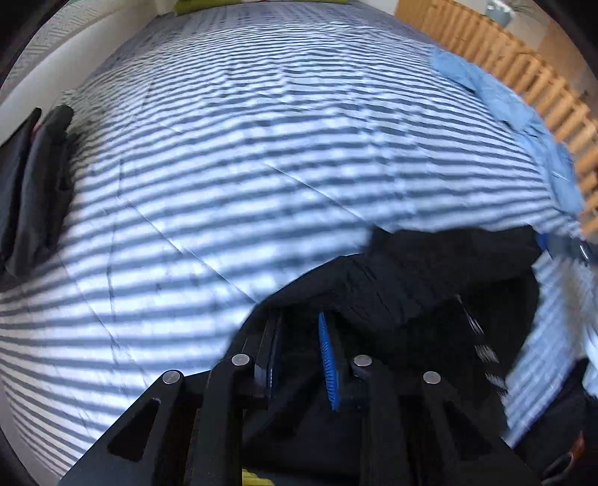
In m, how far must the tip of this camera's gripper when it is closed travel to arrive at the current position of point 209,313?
0.079

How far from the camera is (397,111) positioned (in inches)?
9.83

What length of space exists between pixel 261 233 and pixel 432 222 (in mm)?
163

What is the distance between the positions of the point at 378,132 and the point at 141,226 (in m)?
0.276

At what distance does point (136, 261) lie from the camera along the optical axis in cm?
17.3

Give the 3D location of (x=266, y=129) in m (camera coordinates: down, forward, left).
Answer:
(-0.137, 0.227, 0.037)

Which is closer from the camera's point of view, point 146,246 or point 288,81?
point 146,246

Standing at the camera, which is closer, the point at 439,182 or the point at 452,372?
the point at 452,372

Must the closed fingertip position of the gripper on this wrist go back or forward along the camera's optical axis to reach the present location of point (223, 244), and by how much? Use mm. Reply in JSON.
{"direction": "forward", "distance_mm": 54}

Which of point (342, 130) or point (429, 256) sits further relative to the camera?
point (342, 130)

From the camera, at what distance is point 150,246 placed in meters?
0.179

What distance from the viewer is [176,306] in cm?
16.6

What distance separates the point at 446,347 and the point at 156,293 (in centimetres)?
24.0

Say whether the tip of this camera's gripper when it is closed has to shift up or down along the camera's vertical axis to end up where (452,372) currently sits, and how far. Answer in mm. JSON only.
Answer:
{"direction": "down", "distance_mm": 60}

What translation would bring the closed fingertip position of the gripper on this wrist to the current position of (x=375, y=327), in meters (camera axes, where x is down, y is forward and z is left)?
(0.012, 0.006, -0.048)

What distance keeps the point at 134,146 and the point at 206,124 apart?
0.331ft

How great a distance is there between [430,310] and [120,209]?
0.298 meters

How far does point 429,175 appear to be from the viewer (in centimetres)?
21.8

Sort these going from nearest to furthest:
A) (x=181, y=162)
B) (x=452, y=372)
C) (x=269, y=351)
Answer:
(x=269, y=351), (x=452, y=372), (x=181, y=162)

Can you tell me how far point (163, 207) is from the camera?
191mm

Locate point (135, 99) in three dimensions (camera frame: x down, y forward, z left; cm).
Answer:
(-26.2, 25.0, 27.8)

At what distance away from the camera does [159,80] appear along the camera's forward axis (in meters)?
0.267

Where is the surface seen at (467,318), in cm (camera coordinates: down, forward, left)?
(5.3, 14.9, -13.7)

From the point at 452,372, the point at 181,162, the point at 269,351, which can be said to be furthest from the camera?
the point at 181,162

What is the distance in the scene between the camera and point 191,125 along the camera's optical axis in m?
0.226

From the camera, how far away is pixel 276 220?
0.193 m

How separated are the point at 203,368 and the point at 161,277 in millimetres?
83
